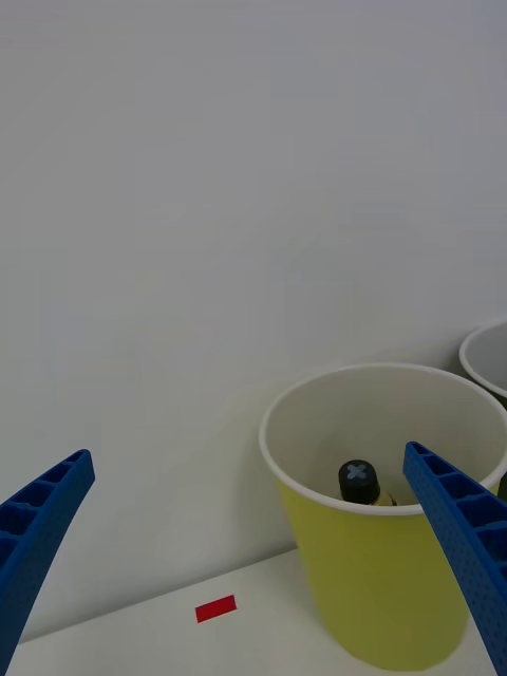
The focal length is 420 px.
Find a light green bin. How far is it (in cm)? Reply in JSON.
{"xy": [381, 570], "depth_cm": 30.6}
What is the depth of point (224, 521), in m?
0.489
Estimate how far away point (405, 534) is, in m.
0.278
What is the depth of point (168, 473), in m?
0.447
